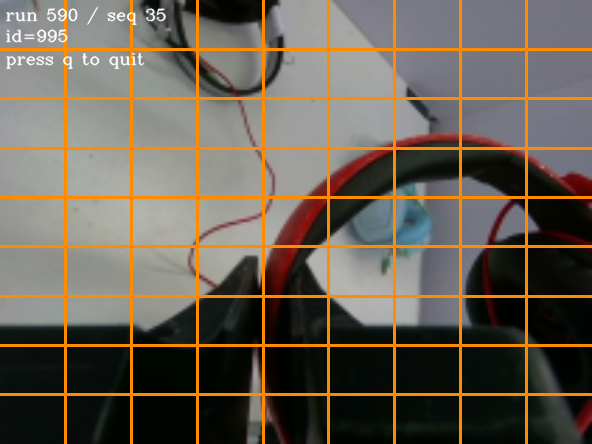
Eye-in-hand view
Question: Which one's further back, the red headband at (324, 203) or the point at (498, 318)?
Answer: the point at (498, 318)

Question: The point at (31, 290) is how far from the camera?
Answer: 31.2 cm

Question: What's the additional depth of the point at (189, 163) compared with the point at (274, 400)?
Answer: 31.6 cm

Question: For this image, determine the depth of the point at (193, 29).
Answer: 44.7 cm

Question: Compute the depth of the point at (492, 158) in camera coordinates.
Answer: 14.5 cm

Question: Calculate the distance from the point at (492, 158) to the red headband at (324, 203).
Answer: 7.7 cm

